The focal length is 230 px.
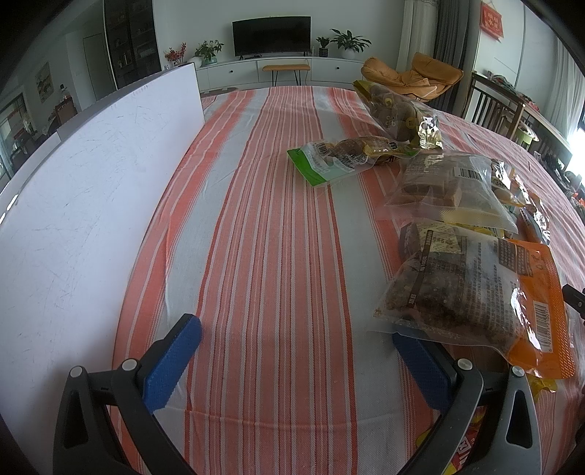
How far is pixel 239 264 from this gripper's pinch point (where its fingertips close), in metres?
0.04

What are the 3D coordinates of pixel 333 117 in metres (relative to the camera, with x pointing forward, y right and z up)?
(0.271, 0.052, 0.185)

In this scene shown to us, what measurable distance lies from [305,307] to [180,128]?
8.78 inches

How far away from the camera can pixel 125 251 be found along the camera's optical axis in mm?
122

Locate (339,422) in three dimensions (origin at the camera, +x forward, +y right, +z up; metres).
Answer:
(0.081, 0.020, -0.080)

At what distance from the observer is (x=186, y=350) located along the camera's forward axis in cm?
8.8

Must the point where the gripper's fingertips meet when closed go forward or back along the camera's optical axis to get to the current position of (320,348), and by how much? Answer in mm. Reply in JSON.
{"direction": "back", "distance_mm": 27}

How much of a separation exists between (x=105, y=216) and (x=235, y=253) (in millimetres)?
89

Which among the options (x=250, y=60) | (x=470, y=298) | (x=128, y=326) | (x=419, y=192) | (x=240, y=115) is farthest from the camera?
(x=250, y=60)

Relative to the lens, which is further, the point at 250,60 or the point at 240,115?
the point at 250,60

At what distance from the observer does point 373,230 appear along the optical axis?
149mm

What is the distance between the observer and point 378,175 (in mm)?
188

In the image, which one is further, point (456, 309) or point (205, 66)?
point (205, 66)

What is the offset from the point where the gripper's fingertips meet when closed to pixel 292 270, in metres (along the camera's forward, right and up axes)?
(0.000, -0.002, 0.023)

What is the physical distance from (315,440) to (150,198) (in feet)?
0.65

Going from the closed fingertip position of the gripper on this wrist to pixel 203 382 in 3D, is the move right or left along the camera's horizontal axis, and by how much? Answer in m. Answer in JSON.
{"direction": "left", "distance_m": 0.045}

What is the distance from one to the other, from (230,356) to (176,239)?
0.298 feet

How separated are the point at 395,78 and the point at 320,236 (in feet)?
6.42

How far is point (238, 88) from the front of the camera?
79.22 inches

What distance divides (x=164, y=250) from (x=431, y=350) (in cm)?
16.6

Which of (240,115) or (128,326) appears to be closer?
(128,326)

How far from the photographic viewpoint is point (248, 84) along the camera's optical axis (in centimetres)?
197.7

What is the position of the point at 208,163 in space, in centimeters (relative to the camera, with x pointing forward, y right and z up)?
(20.0, -8.6, 8.7)

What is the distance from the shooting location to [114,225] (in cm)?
10.9

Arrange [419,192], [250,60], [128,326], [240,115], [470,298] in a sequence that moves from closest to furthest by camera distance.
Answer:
1. [470,298]
2. [128,326]
3. [419,192]
4. [240,115]
5. [250,60]

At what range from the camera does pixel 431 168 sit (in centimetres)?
15.3

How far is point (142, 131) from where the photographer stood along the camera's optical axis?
127 millimetres
